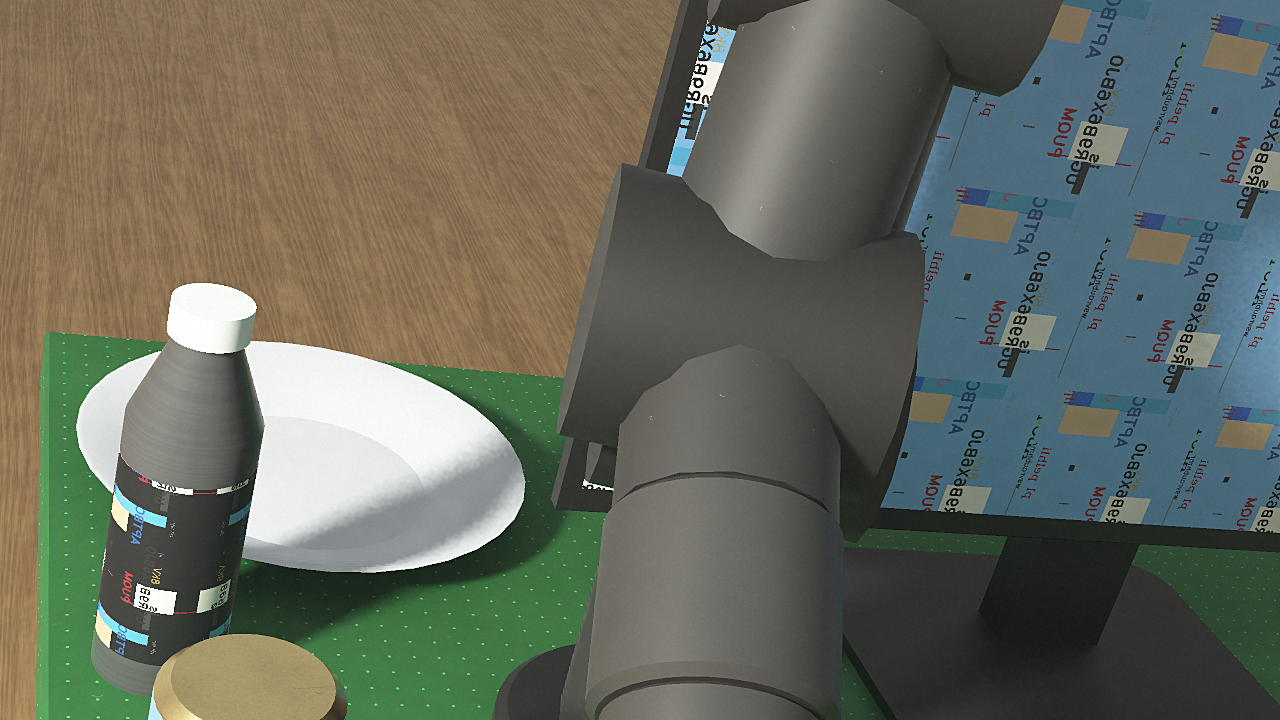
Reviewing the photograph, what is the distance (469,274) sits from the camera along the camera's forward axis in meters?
2.934

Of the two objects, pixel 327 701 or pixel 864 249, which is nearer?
pixel 327 701

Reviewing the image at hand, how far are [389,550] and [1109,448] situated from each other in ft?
1.074

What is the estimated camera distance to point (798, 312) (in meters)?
0.520

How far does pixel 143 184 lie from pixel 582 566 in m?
2.271

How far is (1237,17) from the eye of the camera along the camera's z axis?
711 mm

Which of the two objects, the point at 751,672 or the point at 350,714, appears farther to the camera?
the point at 350,714

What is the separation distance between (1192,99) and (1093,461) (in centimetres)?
17.2

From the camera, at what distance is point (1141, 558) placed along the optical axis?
99.4cm

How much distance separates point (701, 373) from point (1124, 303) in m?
0.316

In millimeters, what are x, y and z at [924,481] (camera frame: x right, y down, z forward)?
(125, 53, 780)

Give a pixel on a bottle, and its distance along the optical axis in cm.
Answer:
(180, 491), 64.3 cm

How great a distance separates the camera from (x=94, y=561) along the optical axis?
75.1 centimetres

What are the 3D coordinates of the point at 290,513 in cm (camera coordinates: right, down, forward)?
(-16.0, 7.0, 81.4)

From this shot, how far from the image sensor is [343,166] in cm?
323.1

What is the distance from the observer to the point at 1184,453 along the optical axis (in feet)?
2.678

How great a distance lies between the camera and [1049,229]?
2.411ft

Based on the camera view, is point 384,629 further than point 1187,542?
No
